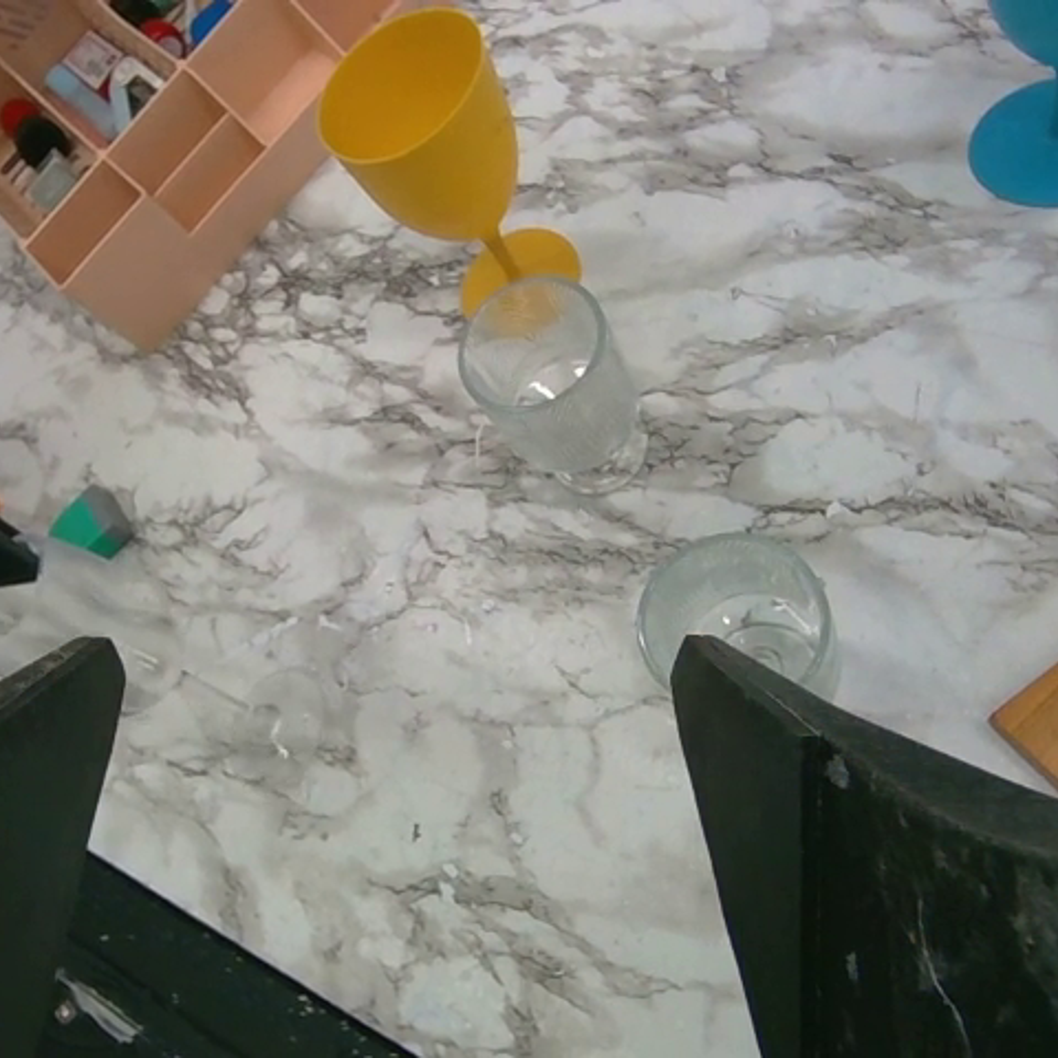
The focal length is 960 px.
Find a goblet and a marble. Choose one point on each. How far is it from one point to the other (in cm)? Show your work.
Goblet: pixel (397, 76), depth ≈ 45.9 cm
Marble: pixel (988, 395), depth ≈ 44.0 cm
Gap across the image ≈ 31.6 cm
Depth gap = 45.9 − 44.0 = 1.9 cm
Distance = √(gap across the image² + depth gap²) = √(31.6² + 1.9²) = 31.7 cm
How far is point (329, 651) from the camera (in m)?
0.542
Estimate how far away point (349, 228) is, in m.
0.644
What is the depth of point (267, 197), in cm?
66.5
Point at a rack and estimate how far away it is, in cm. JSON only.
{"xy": [184, 188], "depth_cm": 64.6}
